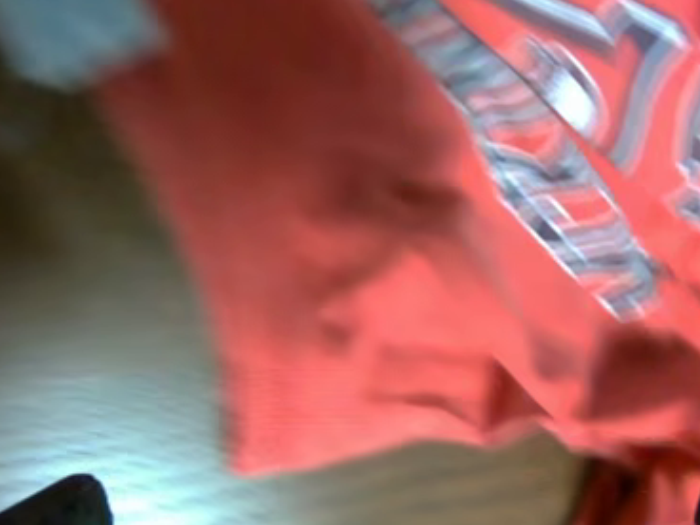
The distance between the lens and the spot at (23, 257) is 14 centimetres.
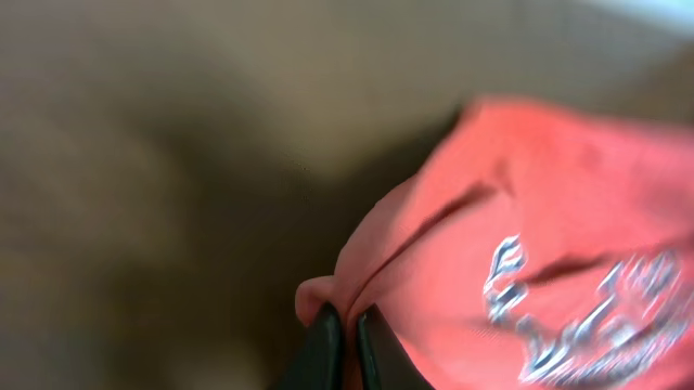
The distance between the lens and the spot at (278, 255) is 18 centimetres.
